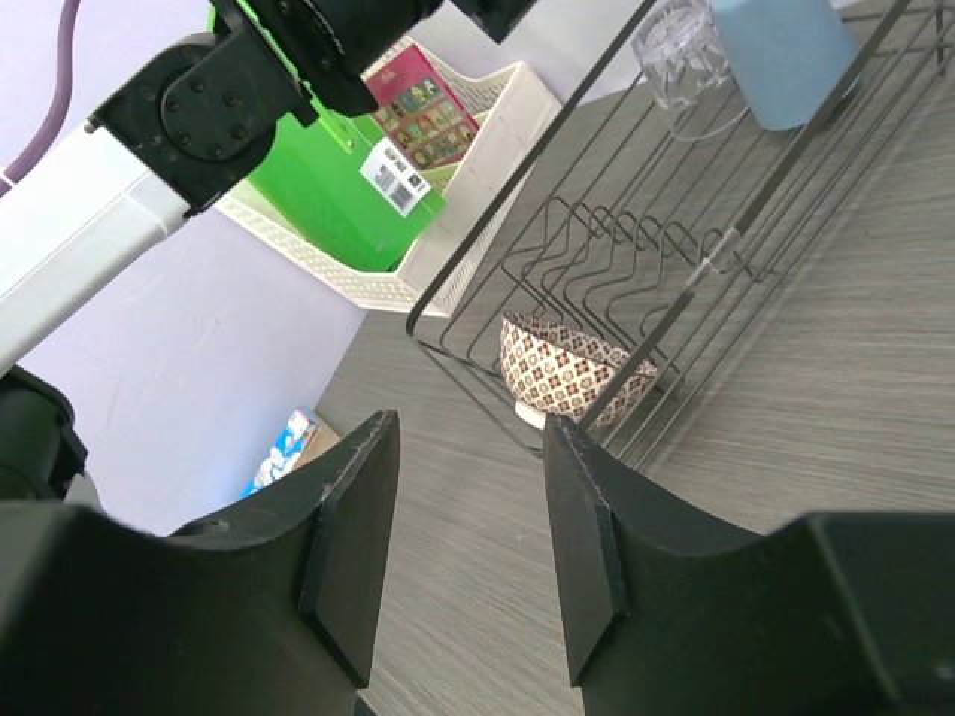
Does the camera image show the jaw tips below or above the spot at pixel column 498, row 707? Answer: Above
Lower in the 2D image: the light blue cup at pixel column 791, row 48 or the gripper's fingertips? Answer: The gripper's fingertips
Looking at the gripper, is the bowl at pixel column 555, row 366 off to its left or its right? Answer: Right
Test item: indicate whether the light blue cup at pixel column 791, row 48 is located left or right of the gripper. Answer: Right
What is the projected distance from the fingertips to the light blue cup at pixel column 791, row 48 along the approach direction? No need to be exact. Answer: About 329 millimeters
